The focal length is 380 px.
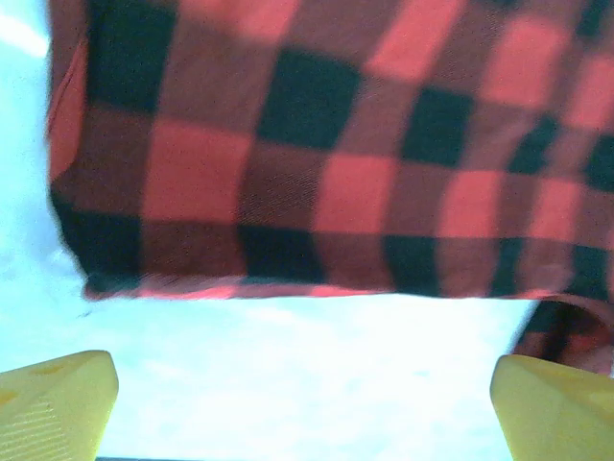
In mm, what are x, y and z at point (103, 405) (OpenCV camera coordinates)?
(-47, 41, 90)

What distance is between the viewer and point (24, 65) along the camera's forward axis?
12.7cm

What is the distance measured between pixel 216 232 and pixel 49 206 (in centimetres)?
6.4

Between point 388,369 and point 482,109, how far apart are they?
172 mm

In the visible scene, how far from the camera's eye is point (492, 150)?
0.221 meters

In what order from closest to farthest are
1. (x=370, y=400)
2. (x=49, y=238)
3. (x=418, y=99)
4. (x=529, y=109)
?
(x=49, y=238)
(x=418, y=99)
(x=529, y=109)
(x=370, y=400)

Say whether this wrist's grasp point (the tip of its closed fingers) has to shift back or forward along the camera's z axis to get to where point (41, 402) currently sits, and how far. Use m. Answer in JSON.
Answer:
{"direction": "back", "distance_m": 0.025}

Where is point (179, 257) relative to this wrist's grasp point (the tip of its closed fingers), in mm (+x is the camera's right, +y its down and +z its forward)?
(-51, -24, 63)

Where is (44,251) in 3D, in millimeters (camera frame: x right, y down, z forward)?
(-102, 7, 149)

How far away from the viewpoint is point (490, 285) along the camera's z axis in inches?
9.38

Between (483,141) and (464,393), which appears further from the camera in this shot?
(464,393)

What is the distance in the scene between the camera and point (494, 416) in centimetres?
33.3

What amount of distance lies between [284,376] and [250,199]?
0.111 m

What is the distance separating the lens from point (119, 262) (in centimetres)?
14.6

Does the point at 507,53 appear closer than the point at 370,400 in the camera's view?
Yes

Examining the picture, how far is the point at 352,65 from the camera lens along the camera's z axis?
6.76 inches

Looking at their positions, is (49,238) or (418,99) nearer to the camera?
(49,238)

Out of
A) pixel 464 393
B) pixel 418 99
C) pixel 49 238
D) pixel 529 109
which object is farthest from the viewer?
pixel 464 393

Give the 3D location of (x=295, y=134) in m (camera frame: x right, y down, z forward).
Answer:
(-0.002, -0.045, 0.172)

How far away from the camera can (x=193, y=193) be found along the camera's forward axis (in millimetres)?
158

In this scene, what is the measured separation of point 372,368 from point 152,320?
14.5 centimetres

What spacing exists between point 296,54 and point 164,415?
189 mm

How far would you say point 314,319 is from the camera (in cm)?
21.4

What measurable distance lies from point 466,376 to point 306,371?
146 mm

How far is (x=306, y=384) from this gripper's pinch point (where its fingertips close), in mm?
147

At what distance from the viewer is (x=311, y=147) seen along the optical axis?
17.7cm

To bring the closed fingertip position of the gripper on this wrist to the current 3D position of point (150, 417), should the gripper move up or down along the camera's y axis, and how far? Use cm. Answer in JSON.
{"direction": "down", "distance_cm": 6.1}
